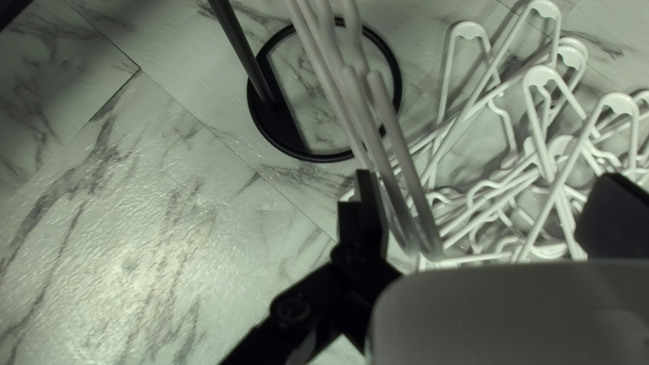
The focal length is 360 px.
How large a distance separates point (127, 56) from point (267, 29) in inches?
6.17

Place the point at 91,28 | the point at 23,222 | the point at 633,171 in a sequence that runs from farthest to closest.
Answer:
the point at 91,28
the point at 23,222
the point at 633,171

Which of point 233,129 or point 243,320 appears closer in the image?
point 243,320

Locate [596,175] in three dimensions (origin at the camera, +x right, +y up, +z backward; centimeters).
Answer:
(25.8, 1.6, -35.5)

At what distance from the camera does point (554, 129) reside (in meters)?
0.369

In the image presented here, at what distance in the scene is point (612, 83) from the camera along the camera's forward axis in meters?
0.376

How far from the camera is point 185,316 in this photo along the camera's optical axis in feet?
1.174

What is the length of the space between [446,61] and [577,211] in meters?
0.276

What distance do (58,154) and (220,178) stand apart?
177mm

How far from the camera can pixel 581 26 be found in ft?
1.274

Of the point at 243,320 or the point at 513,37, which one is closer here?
the point at 243,320

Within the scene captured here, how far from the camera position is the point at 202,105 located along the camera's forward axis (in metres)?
0.394

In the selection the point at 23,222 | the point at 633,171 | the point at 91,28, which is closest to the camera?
the point at 633,171

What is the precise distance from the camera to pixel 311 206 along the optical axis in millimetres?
369

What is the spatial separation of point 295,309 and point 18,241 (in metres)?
0.418

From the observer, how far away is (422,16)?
0.399 metres

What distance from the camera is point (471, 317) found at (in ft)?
0.237

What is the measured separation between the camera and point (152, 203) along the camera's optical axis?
37.9 centimetres

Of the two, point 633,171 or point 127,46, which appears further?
point 127,46

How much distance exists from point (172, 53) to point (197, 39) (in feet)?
0.102

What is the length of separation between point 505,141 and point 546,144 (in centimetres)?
4.0

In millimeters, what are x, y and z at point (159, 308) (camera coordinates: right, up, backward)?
(-162, -113, -361)

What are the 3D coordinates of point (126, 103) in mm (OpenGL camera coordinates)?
(-214, 95, -398)
